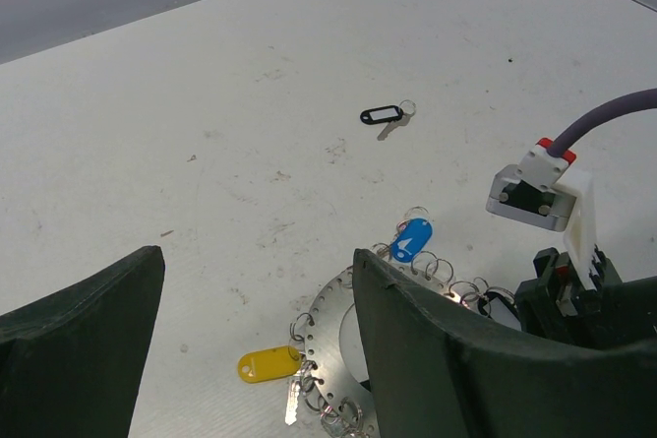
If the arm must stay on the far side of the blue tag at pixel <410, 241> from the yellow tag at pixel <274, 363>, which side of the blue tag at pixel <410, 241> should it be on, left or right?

right

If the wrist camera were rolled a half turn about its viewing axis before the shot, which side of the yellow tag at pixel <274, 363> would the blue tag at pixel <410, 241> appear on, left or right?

left

